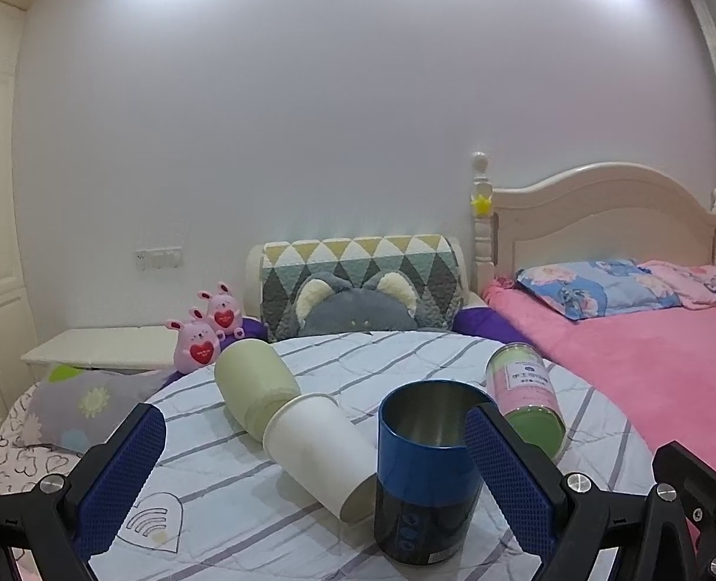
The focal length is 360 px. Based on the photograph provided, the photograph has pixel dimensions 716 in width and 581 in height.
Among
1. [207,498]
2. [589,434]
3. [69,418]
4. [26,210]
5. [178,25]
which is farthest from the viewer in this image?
[26,210]

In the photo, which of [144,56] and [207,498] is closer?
[207,498]

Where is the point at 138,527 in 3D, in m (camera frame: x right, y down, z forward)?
(-0.159, 0.180, 0.193)

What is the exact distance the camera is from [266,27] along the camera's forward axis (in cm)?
112.3

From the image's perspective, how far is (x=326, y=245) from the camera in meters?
1.267

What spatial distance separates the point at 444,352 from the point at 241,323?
27.87 inches

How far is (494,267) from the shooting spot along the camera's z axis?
135.5 centimetres

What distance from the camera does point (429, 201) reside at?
132.3cm

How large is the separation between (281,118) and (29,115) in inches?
54.62

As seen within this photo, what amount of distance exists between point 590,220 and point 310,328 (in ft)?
4.125

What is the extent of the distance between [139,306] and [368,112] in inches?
49.63

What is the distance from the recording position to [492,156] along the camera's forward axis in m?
1.285

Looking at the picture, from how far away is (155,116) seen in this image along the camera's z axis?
1192 mm

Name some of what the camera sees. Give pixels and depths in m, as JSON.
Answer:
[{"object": "round table", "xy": [262, 580], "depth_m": 0.167}, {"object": "pale green cup", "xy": [256, 389], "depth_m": 0.317}, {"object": "blue cup", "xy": [428, 468], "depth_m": 0.160}, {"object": "white paper cup", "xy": [318, 460], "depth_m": 0.230}]

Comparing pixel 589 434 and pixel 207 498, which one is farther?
pixel 589 434

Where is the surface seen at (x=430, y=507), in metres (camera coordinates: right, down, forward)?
(0.042, 0.114, 0.166)

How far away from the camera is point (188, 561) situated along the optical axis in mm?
173

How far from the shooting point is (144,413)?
0.292 ft
